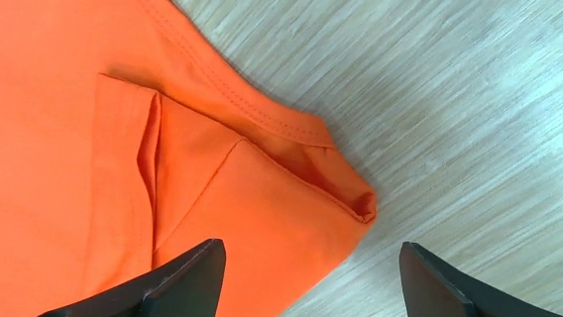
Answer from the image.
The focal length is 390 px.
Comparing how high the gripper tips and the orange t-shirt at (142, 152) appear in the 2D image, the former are lower.
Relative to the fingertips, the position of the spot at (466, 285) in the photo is lower.
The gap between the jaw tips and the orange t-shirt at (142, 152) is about 12.8 cm.
